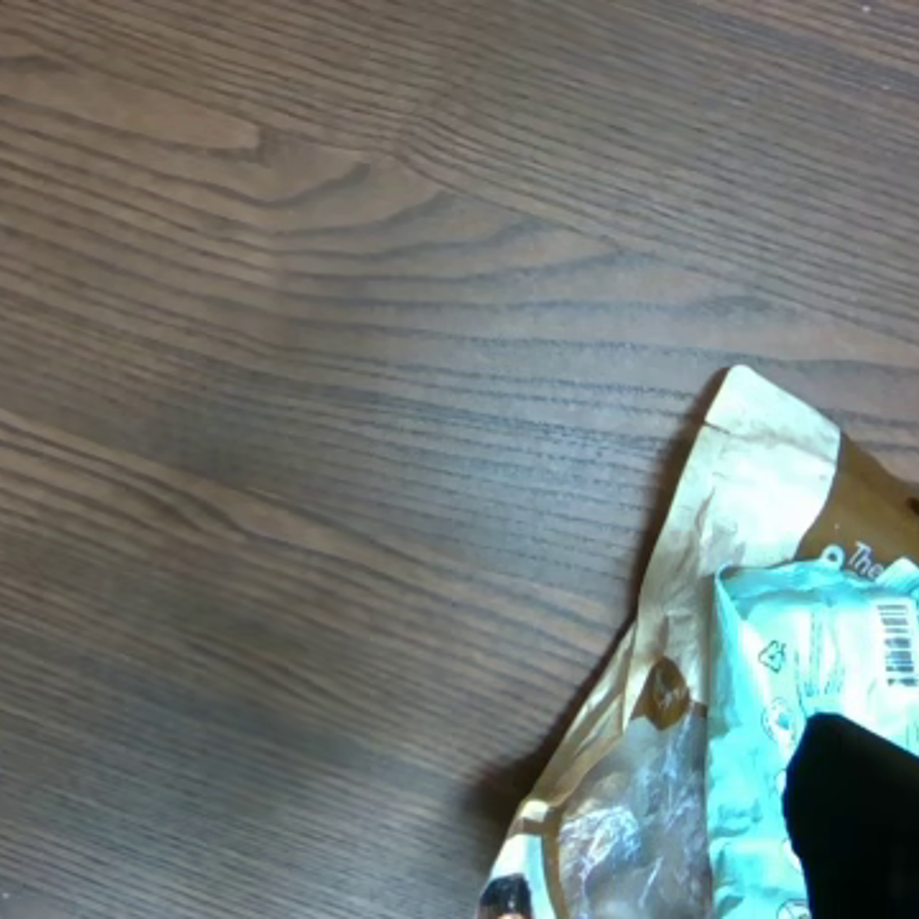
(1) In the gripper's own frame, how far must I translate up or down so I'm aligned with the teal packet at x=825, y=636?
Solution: Down: 7.8 centimetres.
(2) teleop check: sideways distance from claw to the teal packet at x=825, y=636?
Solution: Right: 13.1 centimetres.
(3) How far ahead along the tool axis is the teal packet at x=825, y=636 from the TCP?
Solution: Approximately 12.1 centimetres.
